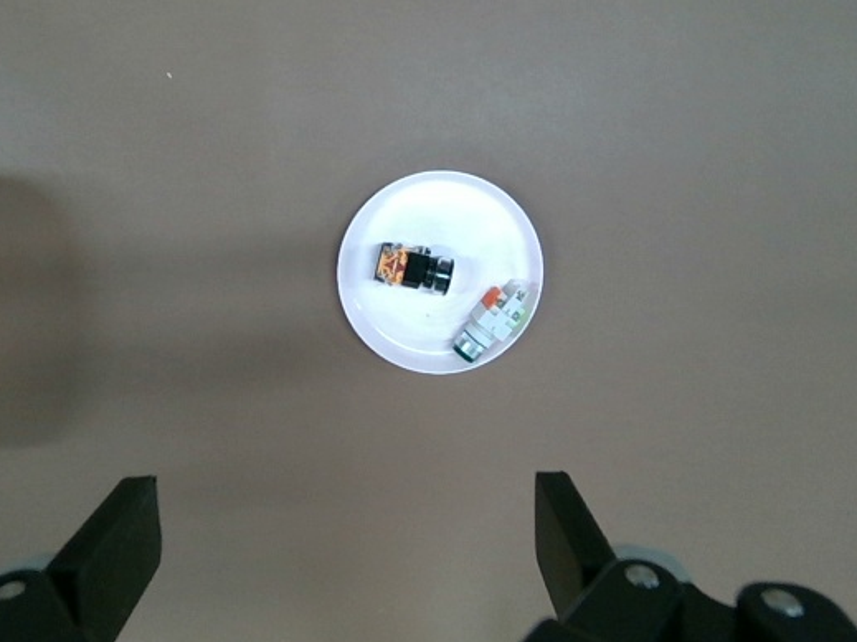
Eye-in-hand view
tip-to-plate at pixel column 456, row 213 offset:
Right by 0.077m, up by 0.047m, forward by 0.425m
